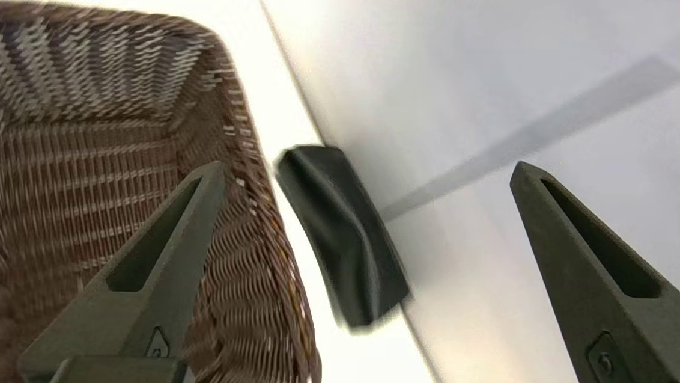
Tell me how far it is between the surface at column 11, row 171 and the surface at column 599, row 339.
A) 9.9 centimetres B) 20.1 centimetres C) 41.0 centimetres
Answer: C) 41.0 centimetres
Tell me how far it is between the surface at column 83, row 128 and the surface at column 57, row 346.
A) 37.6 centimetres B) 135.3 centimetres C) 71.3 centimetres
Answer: A) 37.6 centimetres
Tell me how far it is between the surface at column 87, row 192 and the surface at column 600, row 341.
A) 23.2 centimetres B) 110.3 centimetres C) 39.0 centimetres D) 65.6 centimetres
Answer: C) 39.0 centimetres
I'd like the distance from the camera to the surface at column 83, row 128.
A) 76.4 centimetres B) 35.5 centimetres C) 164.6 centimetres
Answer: B) 35.5 centimetres
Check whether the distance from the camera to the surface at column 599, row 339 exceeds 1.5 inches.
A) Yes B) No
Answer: A) Yes
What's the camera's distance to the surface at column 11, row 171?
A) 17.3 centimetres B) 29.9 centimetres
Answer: B) 29.9 centimetres
